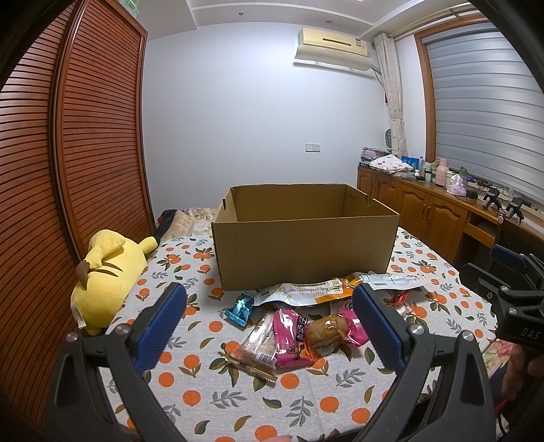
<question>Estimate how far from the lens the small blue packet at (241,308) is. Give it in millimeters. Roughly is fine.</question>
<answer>277 mm</answer>
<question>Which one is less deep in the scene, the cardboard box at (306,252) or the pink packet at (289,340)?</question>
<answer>the pink packet</answer>
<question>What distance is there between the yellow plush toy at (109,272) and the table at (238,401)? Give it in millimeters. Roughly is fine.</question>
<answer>508 mm</answer>
